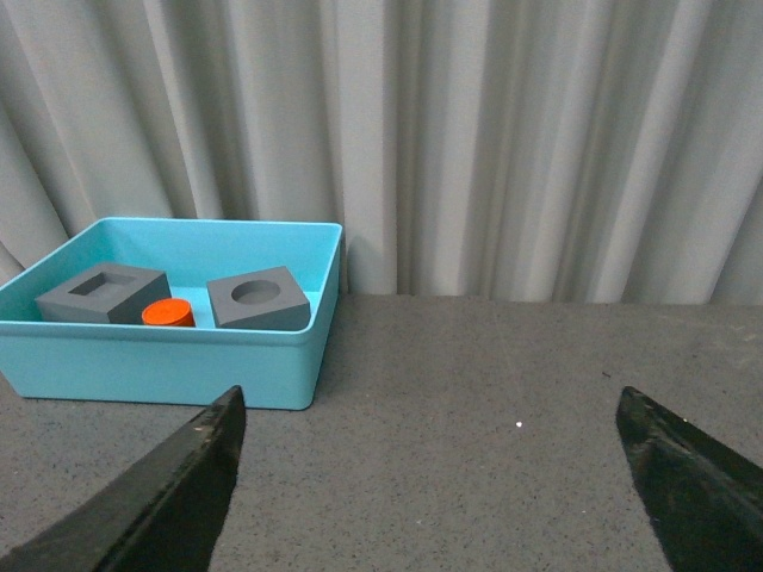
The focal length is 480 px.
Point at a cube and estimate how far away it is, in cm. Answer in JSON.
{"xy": [266, 298], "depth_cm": 50.9}
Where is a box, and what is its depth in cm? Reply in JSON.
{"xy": [101, 362], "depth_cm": 43.8}
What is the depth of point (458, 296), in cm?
65.7
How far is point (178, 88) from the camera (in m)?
0.529
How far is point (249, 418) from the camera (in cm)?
45.5
